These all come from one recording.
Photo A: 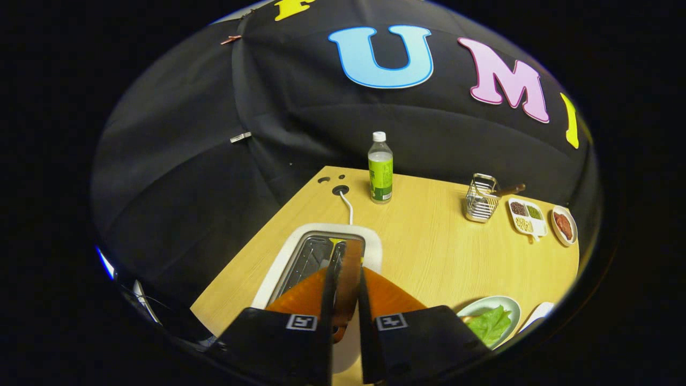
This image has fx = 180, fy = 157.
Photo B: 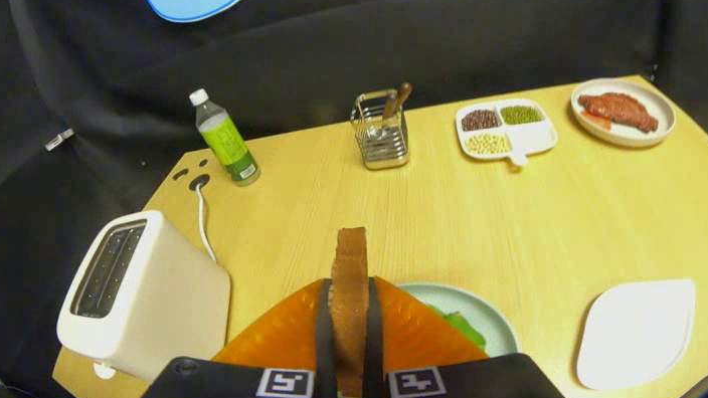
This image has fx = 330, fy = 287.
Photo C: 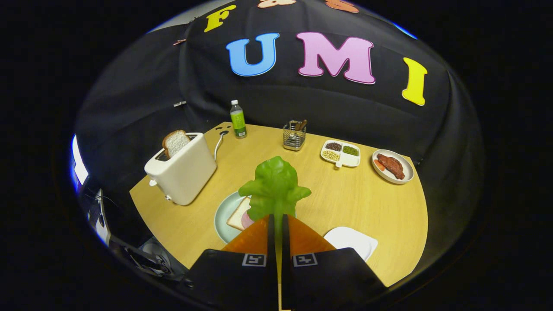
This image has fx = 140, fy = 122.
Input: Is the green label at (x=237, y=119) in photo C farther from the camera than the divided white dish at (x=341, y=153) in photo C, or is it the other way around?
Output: the green label
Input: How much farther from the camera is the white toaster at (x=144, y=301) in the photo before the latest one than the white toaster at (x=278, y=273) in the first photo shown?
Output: 0.074 m
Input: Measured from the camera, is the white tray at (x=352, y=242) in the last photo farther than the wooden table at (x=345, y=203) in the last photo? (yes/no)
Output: no
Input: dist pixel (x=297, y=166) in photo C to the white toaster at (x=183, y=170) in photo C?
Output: 0.363 m
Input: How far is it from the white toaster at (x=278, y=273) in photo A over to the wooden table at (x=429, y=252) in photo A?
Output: 0.298 m
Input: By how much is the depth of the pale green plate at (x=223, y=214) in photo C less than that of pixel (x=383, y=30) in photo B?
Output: 0.233 m
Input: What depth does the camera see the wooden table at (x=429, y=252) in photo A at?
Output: 0.328 m
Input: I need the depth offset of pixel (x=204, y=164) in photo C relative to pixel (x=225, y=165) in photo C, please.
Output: -0.103 m
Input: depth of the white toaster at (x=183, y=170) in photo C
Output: 0.320 m
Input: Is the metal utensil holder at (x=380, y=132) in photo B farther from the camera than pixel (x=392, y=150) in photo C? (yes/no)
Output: no
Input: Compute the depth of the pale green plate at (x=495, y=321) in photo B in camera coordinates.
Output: 0.274 m
